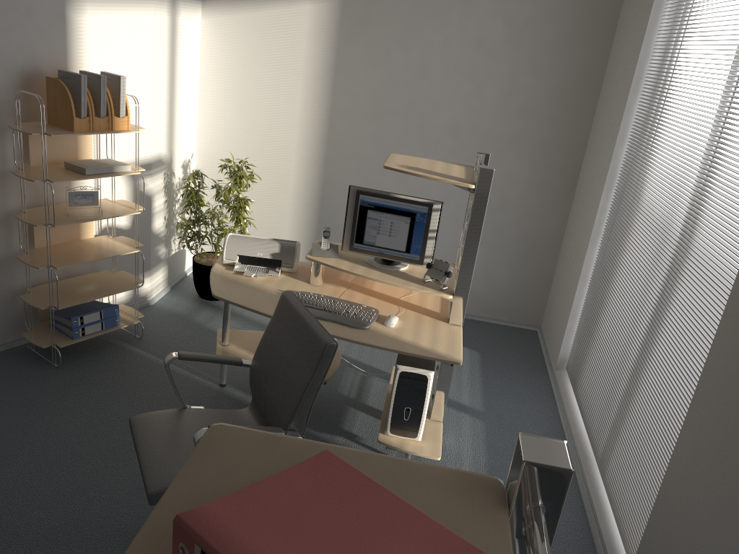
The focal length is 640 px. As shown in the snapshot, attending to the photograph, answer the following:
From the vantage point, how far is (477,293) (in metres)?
5.26

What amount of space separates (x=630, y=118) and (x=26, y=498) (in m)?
3.81

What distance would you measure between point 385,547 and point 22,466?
2.82 m

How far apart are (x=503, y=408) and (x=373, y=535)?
3.41 metres

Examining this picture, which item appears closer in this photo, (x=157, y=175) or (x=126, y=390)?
(x=126, y=390)

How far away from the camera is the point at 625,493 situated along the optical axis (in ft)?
9.76

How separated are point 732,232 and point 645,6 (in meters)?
2.09

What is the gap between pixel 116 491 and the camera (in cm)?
292

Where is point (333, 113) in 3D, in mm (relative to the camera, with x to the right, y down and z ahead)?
(-275, -1258, 4924)

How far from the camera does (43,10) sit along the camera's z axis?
351 cm

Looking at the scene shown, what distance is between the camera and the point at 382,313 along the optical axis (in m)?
3.36

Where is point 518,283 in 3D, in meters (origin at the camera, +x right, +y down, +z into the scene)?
(1.21, 0.06, 5.18)

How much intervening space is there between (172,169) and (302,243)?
1182mm

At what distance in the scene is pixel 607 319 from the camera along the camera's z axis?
3733 millimetres

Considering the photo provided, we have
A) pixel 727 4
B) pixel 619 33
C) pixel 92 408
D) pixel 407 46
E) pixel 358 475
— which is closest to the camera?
pixel 358 475

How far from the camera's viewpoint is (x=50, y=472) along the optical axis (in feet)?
9.75

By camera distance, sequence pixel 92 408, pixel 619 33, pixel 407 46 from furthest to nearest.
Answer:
pixel 407 46 > pixel 619 33 > pixel 92 408

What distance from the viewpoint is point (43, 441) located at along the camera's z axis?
3168 mm

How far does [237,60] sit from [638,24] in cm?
283

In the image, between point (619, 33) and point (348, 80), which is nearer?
point (619, 33)

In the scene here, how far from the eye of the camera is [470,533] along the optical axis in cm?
87

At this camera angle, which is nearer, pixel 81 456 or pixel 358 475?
pixel 358 475

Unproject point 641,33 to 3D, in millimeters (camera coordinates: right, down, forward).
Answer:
(1622, -1454, 3821)
